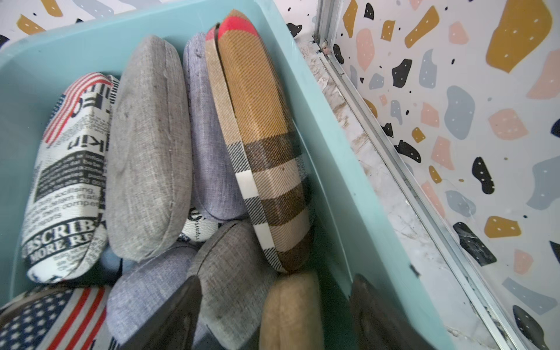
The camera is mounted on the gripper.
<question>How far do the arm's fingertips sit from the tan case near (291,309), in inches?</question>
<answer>0.8 in</answer>
